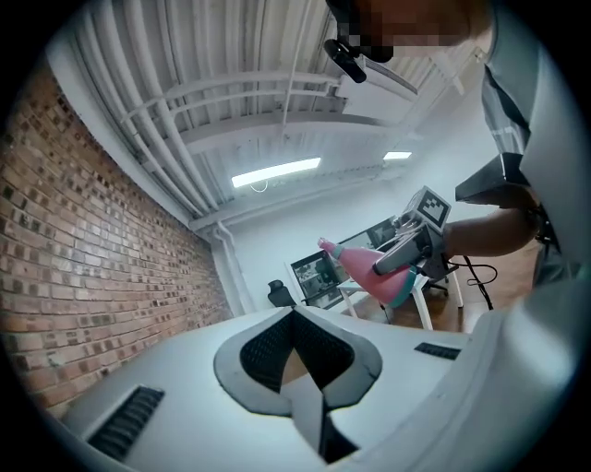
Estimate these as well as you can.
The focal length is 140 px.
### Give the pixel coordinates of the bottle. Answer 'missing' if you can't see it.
365,266

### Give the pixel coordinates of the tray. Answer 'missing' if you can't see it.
missing

